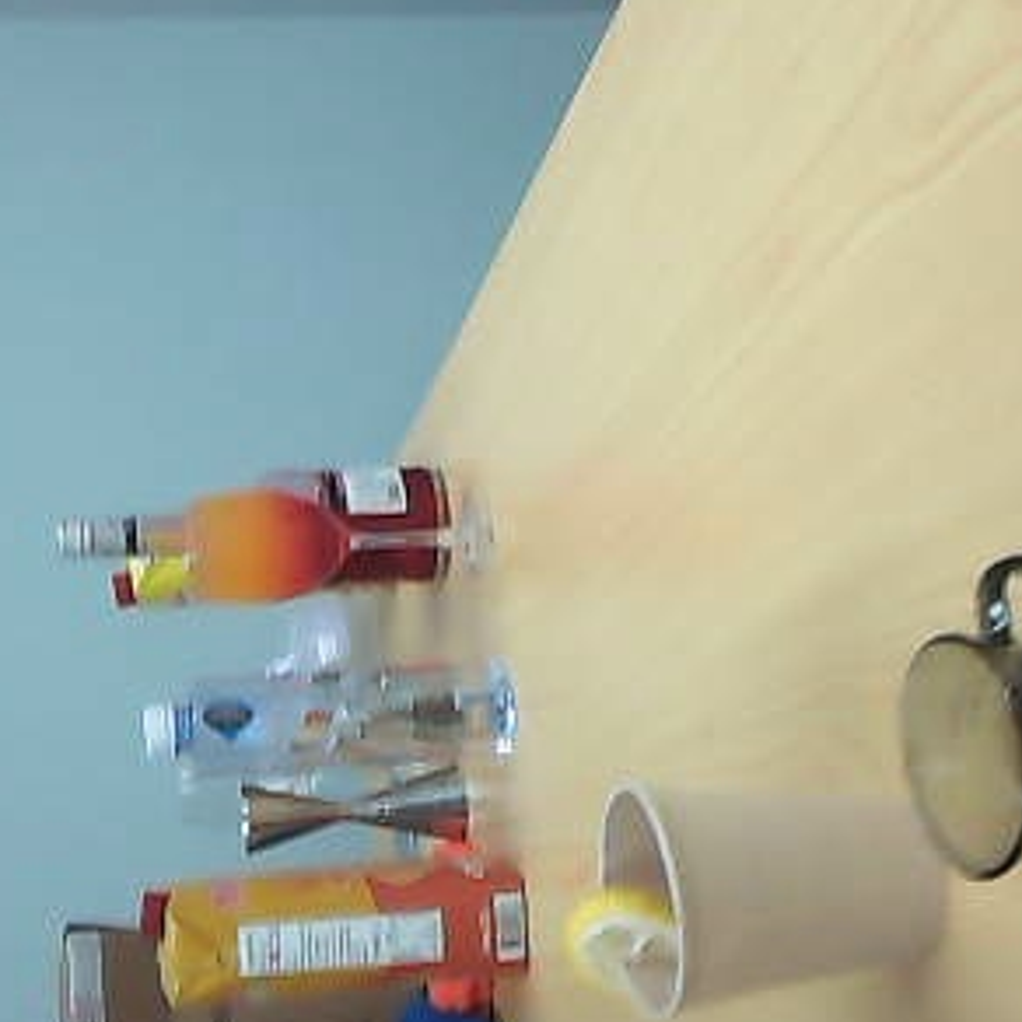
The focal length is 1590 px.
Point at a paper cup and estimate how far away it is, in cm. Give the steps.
Position in the image: (789, 890)
Opposite edges: (754, 797), (796, 981)
Size in pixels = sqrt((796 - 754)^2 + (981 - 797)^2) = 189 px
Physical size: about 5.8 cm
Depth = focal length * physical size / size in pixels = 1590 * 5.8 / 189 = 48.8 cm
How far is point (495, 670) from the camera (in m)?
1.050
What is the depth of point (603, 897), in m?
0.549
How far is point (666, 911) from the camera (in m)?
0.541
